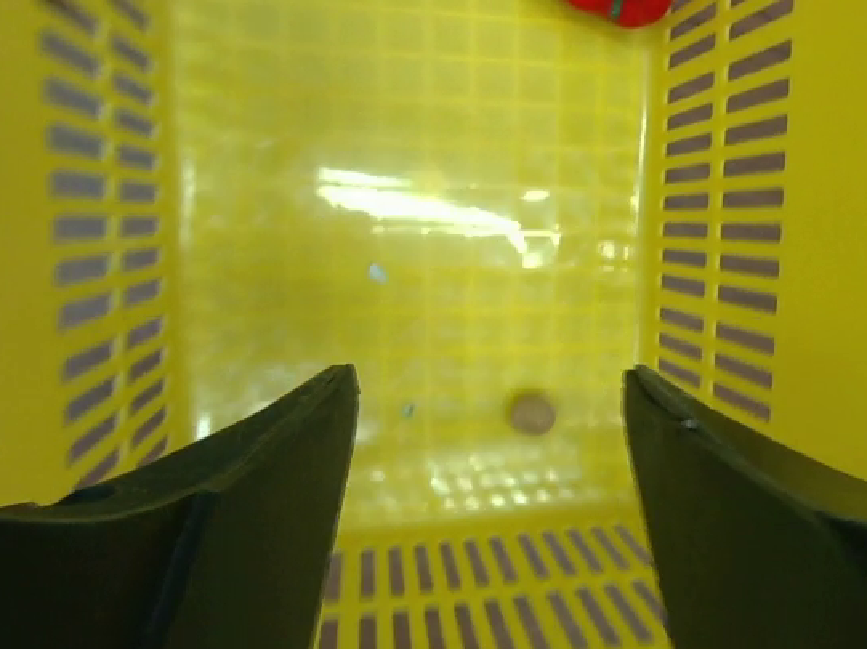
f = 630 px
Query: What forward advance puts the fingertips level with the yellow basket at pixel (289, 140), in centimetres? Digits only.
Result: 18.2
Query: Could you tell me how far to the left or right the yellow basket at pixel (289, 140) is from the fingers, in centimetres? Digits only. Count right as positive.
Result: -10.1
